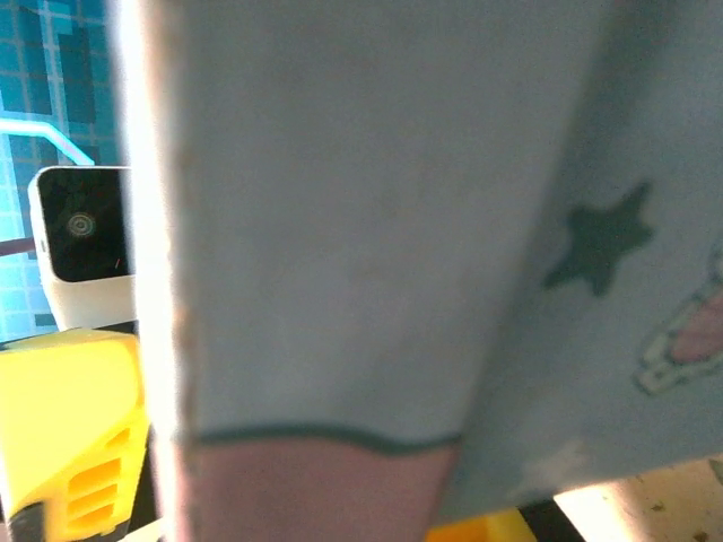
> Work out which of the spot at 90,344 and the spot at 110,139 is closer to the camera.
the spot at 90,344
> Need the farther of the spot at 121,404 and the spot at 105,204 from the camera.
the spot at 105,204
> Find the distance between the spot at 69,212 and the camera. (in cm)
15.6 cm
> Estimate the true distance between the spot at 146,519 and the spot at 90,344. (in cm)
8.2 cm
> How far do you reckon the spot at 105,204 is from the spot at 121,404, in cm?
10.6 cm
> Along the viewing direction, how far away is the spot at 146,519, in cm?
13.8 cm
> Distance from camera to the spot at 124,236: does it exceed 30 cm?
no
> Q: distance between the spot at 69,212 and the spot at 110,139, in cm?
55.2 cm
